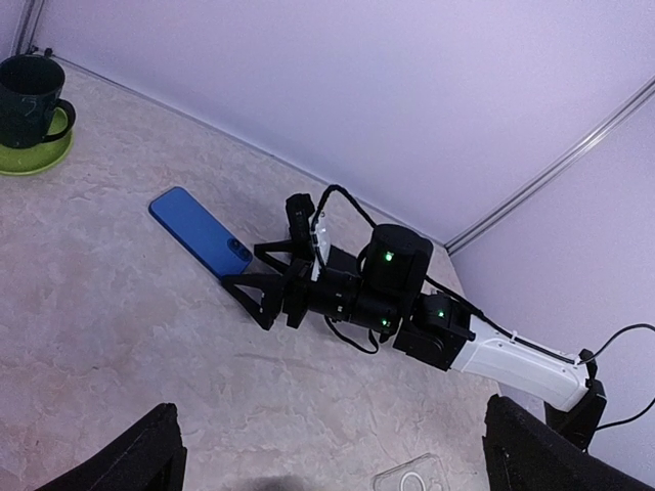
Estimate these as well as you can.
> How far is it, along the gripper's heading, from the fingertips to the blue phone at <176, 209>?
It's 35.3 cm.
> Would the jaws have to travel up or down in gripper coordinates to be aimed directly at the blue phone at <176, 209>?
You'd move down.
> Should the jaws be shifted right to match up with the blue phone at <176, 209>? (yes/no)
No.
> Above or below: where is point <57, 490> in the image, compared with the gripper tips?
In the image, point <57, 490> is below the gripper tips.
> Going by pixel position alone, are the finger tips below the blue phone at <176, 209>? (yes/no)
Yes.
